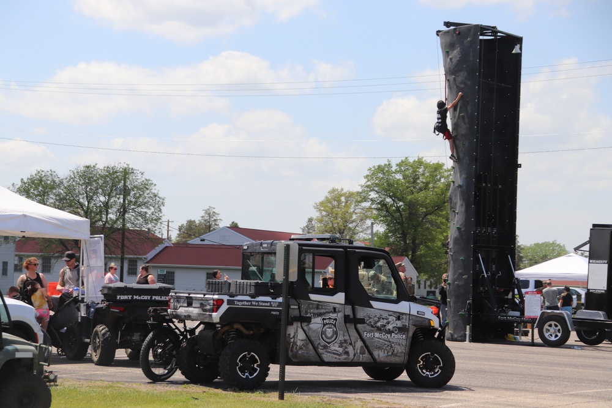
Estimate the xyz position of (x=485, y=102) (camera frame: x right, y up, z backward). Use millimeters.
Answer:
(5289, 2991, -24391)

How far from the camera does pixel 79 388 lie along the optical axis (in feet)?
35.4

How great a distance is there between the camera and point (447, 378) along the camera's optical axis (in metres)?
12.3

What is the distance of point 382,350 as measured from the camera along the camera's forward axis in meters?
12.1

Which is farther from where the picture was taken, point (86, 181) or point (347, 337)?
point (86, 181)

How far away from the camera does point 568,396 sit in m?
11.8

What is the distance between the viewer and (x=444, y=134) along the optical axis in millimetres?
24250

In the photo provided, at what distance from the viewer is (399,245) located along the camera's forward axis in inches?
2940

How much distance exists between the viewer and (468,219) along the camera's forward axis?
23.8 m

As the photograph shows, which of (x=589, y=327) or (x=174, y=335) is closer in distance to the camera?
(x=174, y=335)

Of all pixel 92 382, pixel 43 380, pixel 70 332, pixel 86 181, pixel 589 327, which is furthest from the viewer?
pixel 86 181

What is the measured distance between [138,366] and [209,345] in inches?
144

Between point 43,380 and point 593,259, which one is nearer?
point 43,380

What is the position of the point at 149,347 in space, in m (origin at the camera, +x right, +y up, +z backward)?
(-2.28, -2.09, -12.04)

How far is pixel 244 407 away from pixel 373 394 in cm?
256

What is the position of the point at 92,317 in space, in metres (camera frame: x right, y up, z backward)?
(-3.89, -2.08, -15.12)

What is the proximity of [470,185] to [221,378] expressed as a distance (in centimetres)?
1410

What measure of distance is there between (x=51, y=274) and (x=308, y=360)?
68198mm

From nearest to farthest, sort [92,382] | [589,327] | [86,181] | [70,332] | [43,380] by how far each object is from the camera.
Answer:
[43,380]
[92,382]
[70,332]
[589,327]
[86,181]

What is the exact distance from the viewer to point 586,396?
38.9ft

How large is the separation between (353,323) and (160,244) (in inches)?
2493

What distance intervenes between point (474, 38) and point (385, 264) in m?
13.5

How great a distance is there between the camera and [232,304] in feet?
37.2
